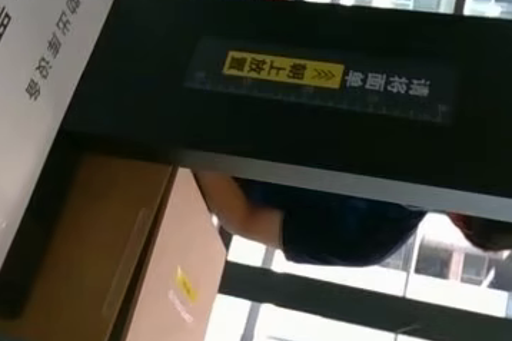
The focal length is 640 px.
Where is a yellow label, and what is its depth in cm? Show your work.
Location: (298, 72)
Endpoints: (226, 62), (342, 77)
Size in the image = sqrt((342 - 226)^2 + (77 - 62)^2) = 117 px
True size ≈ 9.0 cm
Distance = focal length * true size / size in the image = 640 * 9.0 / 117 = 49.2 cm
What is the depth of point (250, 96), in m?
0.479
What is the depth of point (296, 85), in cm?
47.5
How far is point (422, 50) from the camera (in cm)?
46.1
